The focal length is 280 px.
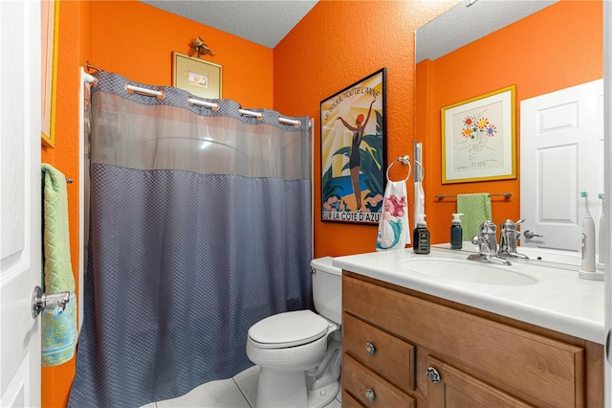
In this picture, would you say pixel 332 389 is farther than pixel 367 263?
Yes

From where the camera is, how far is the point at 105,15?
1909 millimetres

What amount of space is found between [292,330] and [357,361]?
0.51 metres

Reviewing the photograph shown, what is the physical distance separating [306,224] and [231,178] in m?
0.62

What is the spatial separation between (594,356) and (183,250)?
1639mm

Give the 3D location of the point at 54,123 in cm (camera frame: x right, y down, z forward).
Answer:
(-93, -30, 104)

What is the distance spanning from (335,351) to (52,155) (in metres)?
1.67

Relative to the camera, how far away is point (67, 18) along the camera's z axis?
1.18m

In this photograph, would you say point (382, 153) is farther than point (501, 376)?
Yes

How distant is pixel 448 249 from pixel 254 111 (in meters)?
1.43

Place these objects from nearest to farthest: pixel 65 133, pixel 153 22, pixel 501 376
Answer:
pixel 501 376 → pixel 65 133 → pixel 153 22

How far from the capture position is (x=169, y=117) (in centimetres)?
159

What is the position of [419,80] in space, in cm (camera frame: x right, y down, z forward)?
(55, -60, 137)

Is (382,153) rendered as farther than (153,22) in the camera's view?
No

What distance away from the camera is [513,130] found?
3.45 feet

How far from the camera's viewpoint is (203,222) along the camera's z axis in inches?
66.2

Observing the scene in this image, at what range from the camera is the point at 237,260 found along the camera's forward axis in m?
1.79

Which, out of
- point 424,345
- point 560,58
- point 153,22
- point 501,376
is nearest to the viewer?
point 501,376

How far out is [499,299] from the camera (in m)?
0.61

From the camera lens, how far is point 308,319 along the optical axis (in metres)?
1.55

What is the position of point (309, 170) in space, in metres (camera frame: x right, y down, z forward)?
(0.02, -0.25, 2.10)

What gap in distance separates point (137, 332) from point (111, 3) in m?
2.15

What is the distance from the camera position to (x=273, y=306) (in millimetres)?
1911
